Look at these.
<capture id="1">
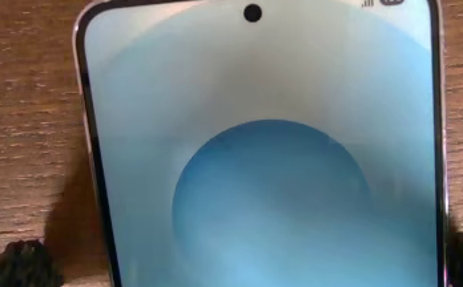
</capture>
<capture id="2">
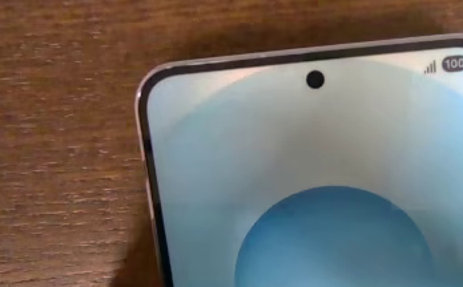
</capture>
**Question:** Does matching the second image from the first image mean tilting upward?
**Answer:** yes

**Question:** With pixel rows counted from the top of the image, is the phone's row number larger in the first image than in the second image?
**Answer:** no

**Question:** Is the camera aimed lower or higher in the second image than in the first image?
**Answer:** higher

